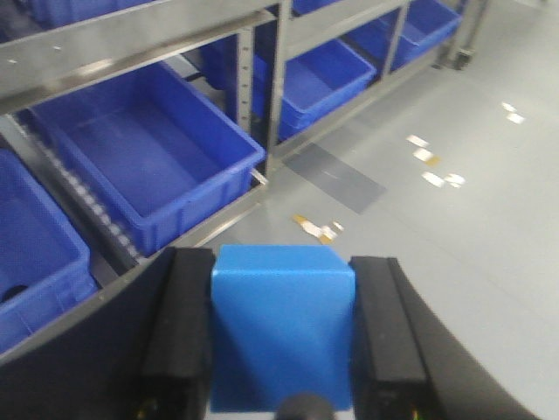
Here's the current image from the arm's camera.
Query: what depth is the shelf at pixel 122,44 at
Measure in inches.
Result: 27.5
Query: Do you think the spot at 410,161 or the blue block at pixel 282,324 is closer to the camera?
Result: blue block at pixel 282,324
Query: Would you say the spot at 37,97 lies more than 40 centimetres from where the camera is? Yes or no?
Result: Yes.
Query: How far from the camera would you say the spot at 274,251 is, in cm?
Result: 12.1
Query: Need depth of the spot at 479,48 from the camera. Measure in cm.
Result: 234.1
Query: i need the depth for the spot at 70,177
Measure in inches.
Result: 41.8
